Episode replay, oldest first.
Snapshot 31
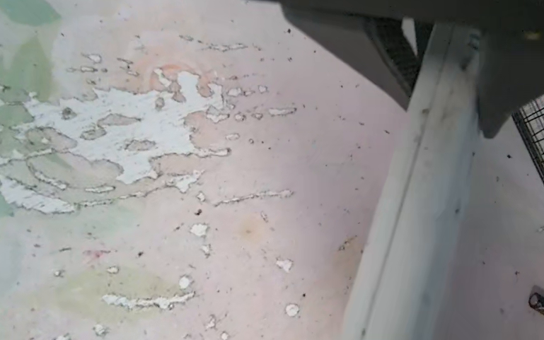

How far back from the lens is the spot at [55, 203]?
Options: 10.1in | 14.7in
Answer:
10.1in
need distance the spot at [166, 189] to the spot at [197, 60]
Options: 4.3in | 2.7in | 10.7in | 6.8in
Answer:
2.7in
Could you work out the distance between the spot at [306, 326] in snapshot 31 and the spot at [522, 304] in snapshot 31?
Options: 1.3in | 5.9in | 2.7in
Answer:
5.9in
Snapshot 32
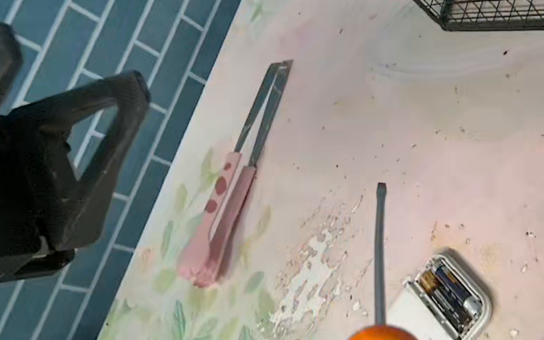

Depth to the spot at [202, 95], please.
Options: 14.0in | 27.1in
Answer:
27.1in
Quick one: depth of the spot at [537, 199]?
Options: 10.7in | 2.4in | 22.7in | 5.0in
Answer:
10.7in
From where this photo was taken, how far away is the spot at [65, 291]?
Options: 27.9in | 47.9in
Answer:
27.9in
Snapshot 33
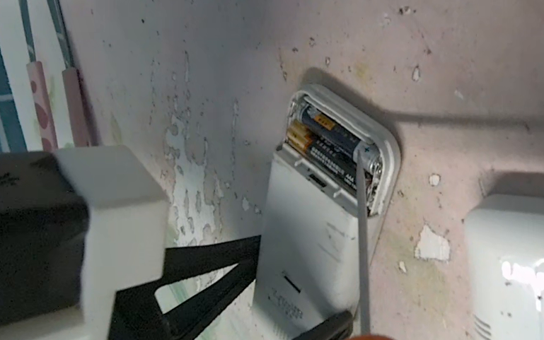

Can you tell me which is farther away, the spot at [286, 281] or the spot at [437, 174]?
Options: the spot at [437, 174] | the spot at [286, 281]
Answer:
the spot at [286, 281]
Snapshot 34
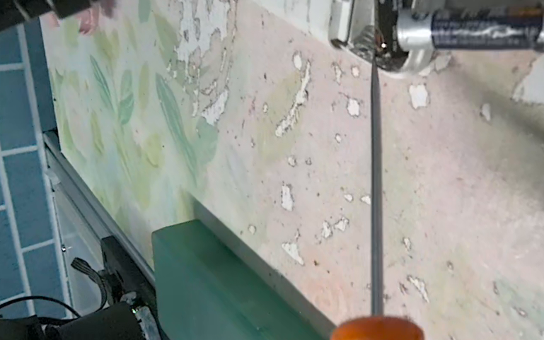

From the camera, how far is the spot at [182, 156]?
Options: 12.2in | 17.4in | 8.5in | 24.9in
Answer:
12.2in
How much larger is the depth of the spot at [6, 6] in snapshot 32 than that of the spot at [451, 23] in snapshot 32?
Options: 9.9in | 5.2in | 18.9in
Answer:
9.9in
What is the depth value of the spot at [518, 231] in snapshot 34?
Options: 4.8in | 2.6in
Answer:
4.8in
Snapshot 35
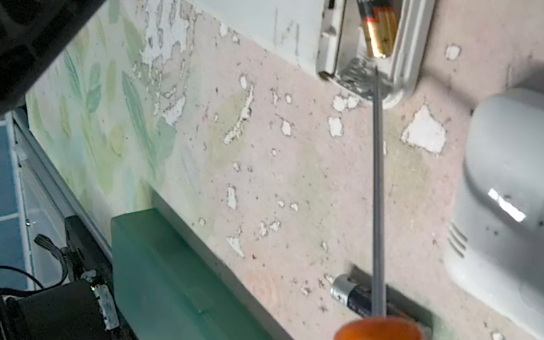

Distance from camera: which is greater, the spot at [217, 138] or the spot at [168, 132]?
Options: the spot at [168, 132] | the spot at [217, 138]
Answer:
the spot at [168, 132]
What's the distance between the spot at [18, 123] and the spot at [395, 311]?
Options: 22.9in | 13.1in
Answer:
22.9in
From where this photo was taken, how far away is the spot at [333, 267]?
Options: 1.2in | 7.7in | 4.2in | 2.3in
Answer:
7.7in
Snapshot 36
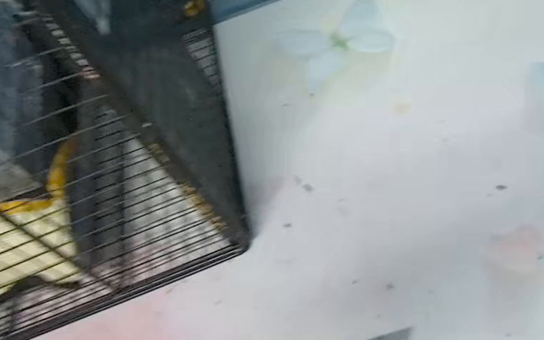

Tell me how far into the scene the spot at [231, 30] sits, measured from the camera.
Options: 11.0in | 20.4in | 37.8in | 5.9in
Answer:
20.4in
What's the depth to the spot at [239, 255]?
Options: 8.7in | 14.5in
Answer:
14.5in
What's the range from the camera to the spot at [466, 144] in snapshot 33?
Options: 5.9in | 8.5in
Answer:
5.9in
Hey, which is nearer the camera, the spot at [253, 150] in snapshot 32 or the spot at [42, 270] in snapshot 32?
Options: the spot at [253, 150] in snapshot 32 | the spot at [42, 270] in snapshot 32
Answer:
the spot at [42, 270] in snapshot 32
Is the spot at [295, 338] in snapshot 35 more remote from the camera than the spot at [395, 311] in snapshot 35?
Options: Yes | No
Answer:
Yes
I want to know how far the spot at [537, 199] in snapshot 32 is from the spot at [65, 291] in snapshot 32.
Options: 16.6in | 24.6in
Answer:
24.6in
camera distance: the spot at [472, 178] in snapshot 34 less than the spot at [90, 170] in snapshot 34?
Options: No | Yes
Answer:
Yes
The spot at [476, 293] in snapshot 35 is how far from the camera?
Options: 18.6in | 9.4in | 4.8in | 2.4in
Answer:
4.8in
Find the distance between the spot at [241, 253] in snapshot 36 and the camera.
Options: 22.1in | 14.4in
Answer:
14.4in
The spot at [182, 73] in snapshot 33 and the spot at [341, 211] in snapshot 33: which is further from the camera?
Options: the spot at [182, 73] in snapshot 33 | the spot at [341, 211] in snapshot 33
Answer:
the spot at [182, 73] in snapshot 33
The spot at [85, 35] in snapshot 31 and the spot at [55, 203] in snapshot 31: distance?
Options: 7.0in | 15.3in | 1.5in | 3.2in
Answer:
3.2in
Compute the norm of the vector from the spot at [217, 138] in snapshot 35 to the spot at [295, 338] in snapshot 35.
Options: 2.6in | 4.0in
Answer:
4.0in
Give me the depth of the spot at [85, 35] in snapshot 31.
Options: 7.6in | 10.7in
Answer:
10.7in
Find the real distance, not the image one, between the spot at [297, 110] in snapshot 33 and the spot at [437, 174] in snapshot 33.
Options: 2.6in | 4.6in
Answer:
2.6in
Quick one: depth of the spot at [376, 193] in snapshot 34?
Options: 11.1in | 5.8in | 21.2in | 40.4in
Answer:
5.8in
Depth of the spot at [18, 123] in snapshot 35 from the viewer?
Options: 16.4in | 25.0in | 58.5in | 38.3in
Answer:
25.0in
